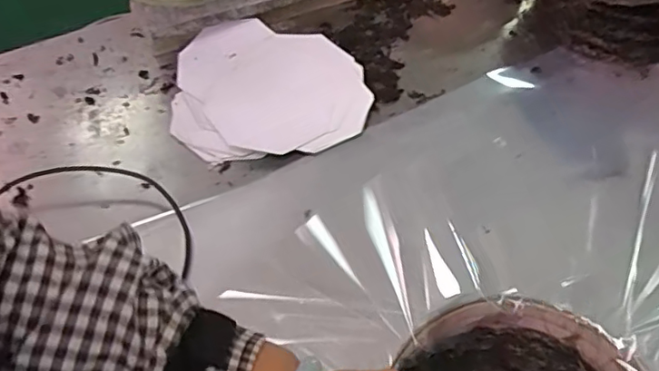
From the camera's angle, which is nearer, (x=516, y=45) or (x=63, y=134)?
(x=63, y=134)

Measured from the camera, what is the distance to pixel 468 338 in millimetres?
474

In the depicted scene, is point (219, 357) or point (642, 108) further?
point (642, 108)

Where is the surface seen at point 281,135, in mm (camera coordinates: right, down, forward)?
(-51, -54, 627)

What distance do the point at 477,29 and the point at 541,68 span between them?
9.9cm

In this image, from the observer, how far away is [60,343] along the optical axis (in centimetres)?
34.1

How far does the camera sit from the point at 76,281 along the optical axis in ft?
1.152

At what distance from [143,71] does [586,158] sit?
522 millimetres

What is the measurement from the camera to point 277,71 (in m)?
0.682

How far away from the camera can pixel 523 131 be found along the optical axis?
647mm

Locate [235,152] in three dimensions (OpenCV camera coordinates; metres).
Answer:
(-0.100, -0.035, 0.627)

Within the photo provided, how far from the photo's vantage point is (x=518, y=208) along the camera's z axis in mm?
612

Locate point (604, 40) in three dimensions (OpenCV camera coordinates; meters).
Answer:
(0.332, -0.176, 0.696)

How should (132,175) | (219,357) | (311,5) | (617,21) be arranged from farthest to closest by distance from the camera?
(311,5) → (617,21) → (132,175) → (219,357)

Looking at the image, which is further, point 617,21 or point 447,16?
point 447,16

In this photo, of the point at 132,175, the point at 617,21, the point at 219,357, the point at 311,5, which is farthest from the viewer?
the point at 311,5

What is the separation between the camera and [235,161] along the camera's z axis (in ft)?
2.051

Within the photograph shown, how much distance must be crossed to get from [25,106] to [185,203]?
23.5 cm

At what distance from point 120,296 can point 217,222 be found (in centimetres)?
24.8

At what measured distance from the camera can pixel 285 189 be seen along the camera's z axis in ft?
1.974

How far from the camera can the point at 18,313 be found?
1.110 ft

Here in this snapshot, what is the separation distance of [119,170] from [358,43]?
0.321m

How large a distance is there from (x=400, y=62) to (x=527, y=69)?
15.5cm
